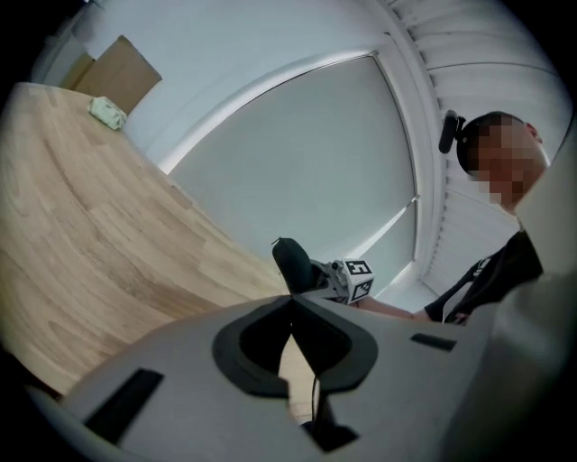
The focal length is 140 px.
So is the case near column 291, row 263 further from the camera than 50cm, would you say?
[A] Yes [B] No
[B]
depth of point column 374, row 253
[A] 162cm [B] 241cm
[A]
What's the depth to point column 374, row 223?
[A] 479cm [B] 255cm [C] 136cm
[C]
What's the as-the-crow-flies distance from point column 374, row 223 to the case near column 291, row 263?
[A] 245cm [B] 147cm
[B]
